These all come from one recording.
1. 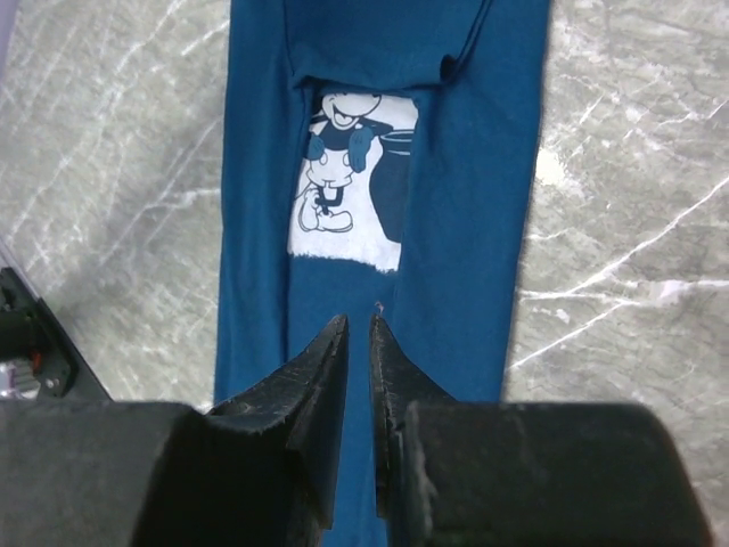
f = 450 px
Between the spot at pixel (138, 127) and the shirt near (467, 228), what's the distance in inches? The shirt near (467, 228) lies at a distance from the spot at pixel (138, 127) of about 14.0 inches.
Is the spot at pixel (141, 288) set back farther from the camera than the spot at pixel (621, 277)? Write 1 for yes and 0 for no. 1
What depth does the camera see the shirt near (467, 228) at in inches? The shirt near (467, 228) appears at a camera distance of 11.0 inches.
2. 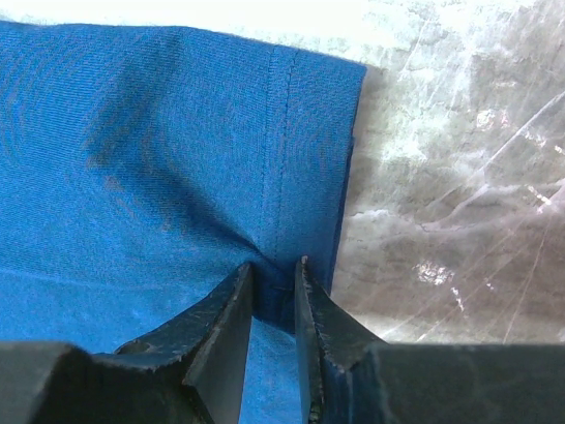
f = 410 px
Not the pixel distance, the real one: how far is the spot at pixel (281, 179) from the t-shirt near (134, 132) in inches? A string stretched from the spot at pixel (281, 179) to the t-shirt near (134, 132) would measure 2.0 inches.
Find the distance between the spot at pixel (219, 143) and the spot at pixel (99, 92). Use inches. The segment joining the spot at pixel (219, 143) and the spot at pixel (99, 92) has a length of 1.6 inches.
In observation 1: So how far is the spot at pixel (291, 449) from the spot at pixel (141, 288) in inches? The distance separating the spot at pixel (291, 449) and the spot at pixel (141, 288) is roughly 18.0 inches.
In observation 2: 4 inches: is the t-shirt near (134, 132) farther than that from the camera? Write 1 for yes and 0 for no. 1
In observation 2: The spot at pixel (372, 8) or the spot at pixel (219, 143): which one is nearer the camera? Of the spot at pixel (219, 143) and the spot at pixel (372, 8), the one nearer the lens is the spot at pixel (372, 8).
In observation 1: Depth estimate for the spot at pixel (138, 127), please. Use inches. The spot at pixel (138, 127) appears at a camera distance of 17.5 inches.
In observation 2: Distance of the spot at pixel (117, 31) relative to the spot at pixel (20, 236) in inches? Taking depth into account, the spot at pixel (20, 236) and the spot at pixel (117, 31) are 3.6 inches apart.
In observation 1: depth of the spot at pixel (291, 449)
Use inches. The spot at pixel (291, 449) sits 2.4 inches from the camera.
